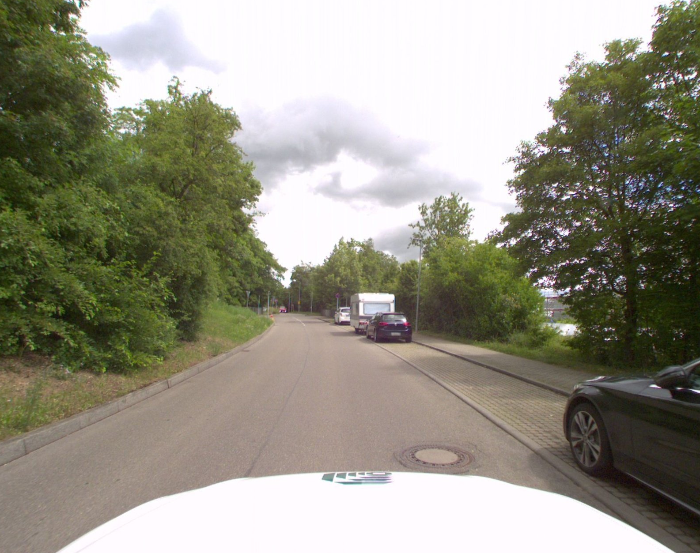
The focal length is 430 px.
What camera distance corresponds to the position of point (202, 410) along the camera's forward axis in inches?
266

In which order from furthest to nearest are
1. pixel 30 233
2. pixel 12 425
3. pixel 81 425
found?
pixel 30 233 > pixel 81 425 > pixel 12 425

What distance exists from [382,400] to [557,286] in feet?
25.7

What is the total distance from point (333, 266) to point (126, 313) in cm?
3604

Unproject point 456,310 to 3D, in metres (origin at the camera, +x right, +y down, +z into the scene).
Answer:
(6.17, 2.00, 24.48)

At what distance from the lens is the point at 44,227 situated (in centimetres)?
641

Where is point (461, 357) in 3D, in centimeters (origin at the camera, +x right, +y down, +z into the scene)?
(365, 263, 1384)

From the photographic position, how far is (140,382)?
7916mm

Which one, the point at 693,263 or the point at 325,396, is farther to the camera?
the point at 693,263

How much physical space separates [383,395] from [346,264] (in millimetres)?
37469

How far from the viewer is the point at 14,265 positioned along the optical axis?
22.0 feet

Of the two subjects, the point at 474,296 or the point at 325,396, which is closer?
the point at 325,396

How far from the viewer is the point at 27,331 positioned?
7016 millimetres

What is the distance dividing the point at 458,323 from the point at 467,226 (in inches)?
1842

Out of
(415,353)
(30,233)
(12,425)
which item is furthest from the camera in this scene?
(415,353)

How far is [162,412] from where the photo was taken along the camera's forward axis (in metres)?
6.58

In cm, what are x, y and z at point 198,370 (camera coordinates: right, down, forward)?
(-378, 233, 1059)

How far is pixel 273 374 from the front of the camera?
10376 millimetres

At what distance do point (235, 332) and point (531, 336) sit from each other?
44.1 ft

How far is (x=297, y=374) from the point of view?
35.0ft

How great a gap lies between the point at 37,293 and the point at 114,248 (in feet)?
5.74

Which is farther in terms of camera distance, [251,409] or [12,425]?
[251,409]

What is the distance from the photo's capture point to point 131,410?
6.69 metres
